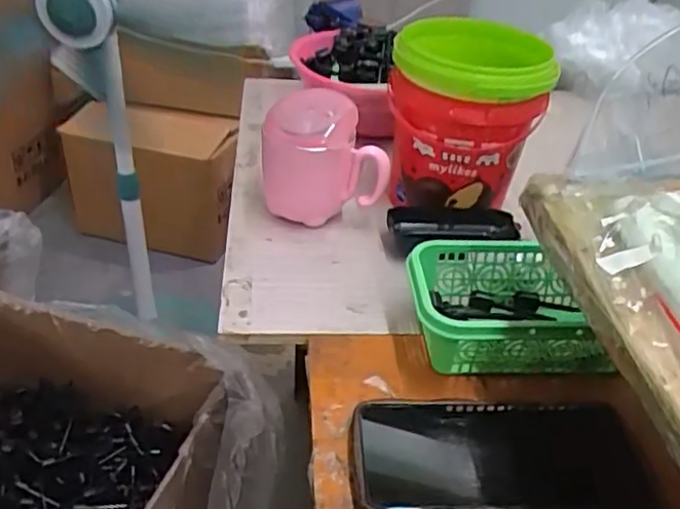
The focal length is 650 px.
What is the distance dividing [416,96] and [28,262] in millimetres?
769

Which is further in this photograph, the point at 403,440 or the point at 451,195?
the point at 451,195

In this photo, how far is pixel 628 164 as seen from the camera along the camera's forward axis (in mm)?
445

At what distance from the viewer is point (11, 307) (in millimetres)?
860

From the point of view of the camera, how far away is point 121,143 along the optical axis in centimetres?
117.9

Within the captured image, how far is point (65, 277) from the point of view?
1.62 m

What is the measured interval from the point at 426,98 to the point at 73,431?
2.097 ft

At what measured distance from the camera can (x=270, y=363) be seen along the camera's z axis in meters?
1.39

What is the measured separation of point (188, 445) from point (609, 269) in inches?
20.40

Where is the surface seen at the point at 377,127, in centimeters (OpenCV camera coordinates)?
(4.0, -13.5, 68.5)

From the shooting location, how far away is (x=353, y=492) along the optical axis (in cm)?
35.8

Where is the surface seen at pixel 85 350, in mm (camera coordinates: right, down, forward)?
(-341, 129, 865)

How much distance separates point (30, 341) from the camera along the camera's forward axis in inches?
34.89

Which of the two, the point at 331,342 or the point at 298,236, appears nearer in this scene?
the point at 331,342

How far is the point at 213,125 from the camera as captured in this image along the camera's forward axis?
157.4 centimetres

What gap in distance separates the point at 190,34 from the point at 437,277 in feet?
4.53

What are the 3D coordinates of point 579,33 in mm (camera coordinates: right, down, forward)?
(323, -298, 869)

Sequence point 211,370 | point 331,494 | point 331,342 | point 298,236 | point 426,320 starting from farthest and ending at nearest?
point 211,370, point 298,236, point 331,342, point 426,320, point 331,494

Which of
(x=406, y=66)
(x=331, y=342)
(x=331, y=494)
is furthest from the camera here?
(x=406, y=66)

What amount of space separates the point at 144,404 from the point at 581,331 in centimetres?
66.6

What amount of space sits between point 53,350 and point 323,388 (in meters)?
0.60

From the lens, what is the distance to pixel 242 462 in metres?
0.67
